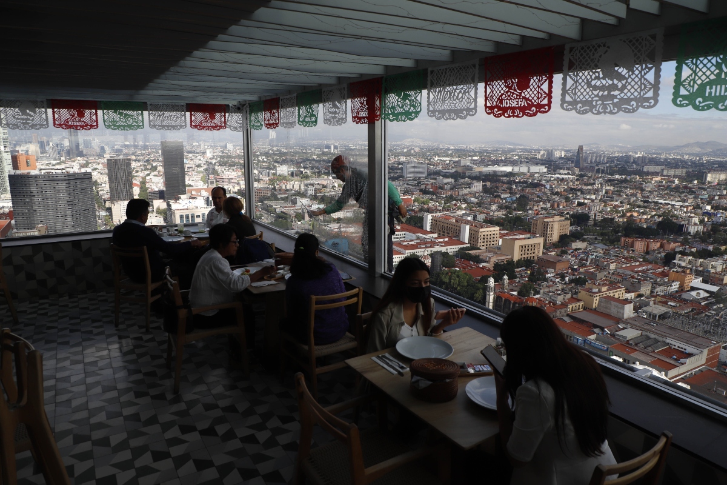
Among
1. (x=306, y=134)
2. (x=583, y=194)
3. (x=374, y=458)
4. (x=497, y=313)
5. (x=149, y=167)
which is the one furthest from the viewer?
(x=149, y=167)

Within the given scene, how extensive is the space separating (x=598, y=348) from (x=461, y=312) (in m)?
0.76

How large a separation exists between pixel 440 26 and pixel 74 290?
215 inches

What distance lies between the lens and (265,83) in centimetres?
421

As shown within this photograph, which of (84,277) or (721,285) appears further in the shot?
(84,277)

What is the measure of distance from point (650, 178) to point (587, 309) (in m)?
0.76

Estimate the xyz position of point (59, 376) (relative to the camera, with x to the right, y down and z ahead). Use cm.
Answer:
(-232, 102, 349)

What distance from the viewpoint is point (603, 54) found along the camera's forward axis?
214cm

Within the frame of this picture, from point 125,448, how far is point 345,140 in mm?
3090

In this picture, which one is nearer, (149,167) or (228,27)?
(228,27)

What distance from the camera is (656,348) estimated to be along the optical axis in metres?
2.26

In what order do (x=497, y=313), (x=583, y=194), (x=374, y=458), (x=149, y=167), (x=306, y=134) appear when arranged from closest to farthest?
(x=374, y=458), (x=583, y=194), (x=497, y=313), (x=306, y=134), (x=149, y=167)

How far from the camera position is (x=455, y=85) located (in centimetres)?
291

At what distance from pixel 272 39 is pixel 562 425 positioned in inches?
84.6

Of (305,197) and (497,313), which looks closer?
(497,313)

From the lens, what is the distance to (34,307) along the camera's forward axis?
16.7ft

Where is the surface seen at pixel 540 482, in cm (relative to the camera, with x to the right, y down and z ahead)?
(58, 79, 151)

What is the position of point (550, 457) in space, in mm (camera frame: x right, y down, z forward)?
(608, 699, 1486)

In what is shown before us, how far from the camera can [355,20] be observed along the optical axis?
209 cm

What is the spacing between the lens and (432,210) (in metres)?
3.65

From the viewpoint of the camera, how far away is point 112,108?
226 inches

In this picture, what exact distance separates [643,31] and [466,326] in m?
1.89

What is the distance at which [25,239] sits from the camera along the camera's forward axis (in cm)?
568
